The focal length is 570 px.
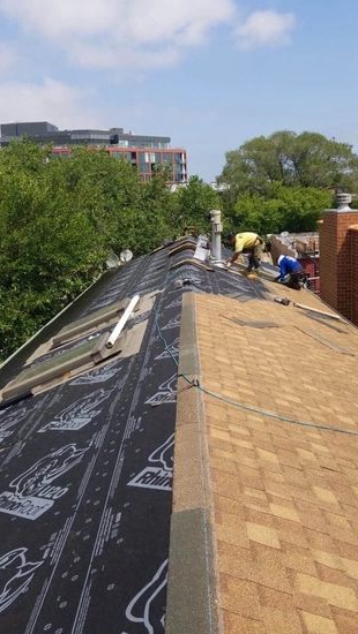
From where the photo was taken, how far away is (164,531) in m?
3.20

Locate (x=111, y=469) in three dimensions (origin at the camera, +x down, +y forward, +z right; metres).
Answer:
(1.13, 4.25, -0.50)

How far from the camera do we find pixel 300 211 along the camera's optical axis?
178 feet

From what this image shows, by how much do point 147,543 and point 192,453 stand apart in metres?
0.79

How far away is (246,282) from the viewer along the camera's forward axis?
12254 mm

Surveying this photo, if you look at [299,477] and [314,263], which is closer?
[299,477]

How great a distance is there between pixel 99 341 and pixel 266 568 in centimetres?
499

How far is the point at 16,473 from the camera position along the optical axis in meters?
5.09

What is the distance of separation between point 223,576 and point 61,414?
11.7 ft

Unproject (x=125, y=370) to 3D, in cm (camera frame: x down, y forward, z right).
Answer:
(60, 640, -60)

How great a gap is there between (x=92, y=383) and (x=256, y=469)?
2.91 m

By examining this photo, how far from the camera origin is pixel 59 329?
41.3 feet

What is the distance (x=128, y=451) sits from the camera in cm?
438

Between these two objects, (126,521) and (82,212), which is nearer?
(126,521)

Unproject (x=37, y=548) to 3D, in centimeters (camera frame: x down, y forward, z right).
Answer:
(153, 381, -93)

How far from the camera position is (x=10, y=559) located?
12.5ft

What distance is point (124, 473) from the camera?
407cm

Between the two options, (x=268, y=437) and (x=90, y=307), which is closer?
(x=268, y=437)

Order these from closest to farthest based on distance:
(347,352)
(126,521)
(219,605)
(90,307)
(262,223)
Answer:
(219,605) < (126,521) < (347,352) < (90,307) < (262,223)

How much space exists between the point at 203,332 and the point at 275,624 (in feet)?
15.0

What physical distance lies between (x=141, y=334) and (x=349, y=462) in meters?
3.58

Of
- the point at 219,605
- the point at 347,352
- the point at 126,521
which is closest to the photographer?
the point at 219,605

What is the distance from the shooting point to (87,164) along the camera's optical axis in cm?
3225
